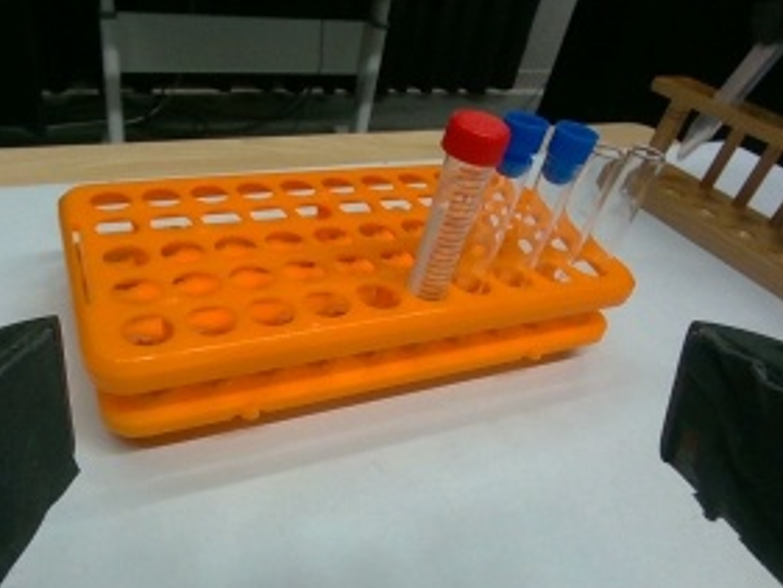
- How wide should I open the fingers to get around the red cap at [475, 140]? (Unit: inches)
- about 0.8 in
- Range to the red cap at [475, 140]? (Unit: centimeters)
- about 19.8 cm
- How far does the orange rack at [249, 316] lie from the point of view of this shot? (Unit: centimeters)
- about 22.3 cm
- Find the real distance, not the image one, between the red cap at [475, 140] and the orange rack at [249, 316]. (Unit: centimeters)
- about 9.9 cm
